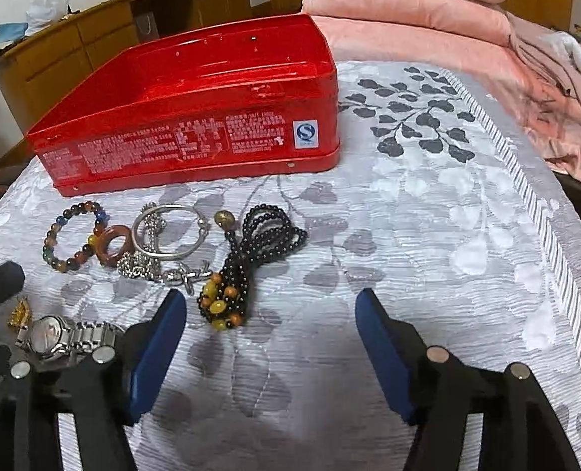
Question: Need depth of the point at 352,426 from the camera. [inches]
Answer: The point at 352,426 sits about 4.2 in away.

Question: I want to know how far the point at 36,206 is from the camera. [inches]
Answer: Around 8.5 in.

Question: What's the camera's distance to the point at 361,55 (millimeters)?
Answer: About 600 mm from the camera.

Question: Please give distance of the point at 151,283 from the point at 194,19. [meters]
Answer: Somewhere around 2.320 m.

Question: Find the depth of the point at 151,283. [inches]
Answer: The camera is 6.3 in from the point at 151,283.

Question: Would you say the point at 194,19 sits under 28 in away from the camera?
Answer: No

